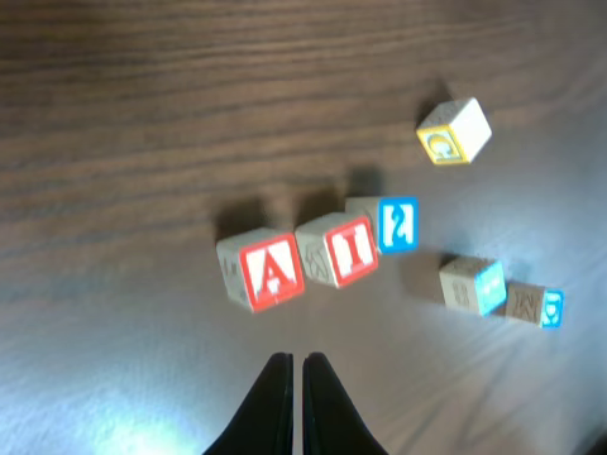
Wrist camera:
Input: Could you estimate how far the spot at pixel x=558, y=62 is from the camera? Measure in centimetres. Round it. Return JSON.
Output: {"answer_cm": 36}
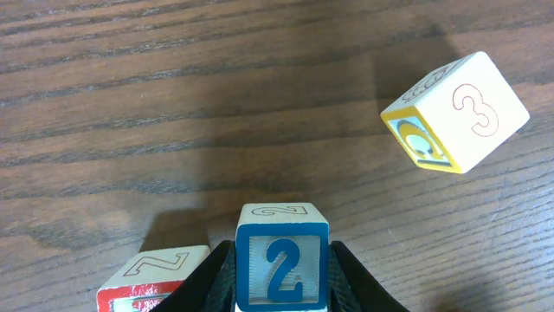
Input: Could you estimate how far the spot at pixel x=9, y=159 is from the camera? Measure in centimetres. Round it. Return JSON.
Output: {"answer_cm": 11}
